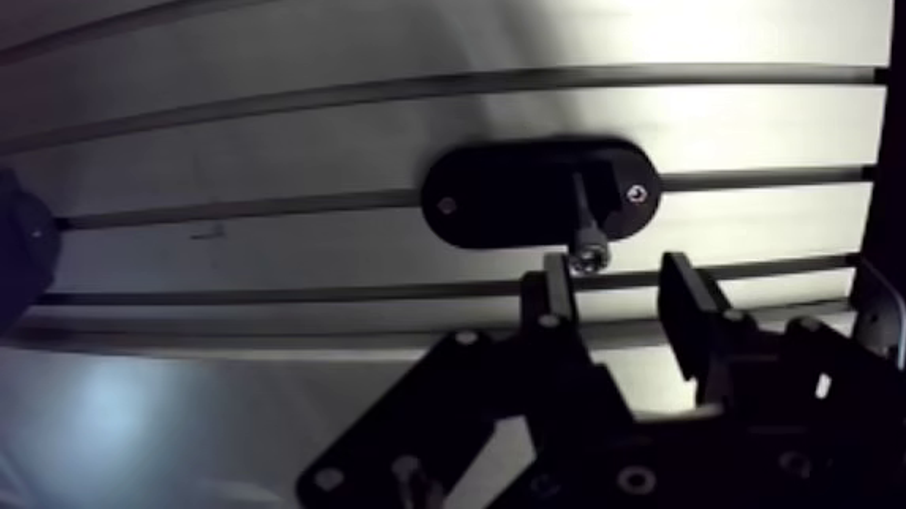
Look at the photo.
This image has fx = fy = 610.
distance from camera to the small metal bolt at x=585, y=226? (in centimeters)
about 23.1 cm
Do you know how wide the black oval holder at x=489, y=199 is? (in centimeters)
about 4.6 cm
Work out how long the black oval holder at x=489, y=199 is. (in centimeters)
about 10.4 cm
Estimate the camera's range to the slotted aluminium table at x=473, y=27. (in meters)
about 0.237 m
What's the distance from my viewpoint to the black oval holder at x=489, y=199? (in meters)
about 0.257 m
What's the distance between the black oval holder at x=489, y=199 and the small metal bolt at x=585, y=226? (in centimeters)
about 4.7 cm
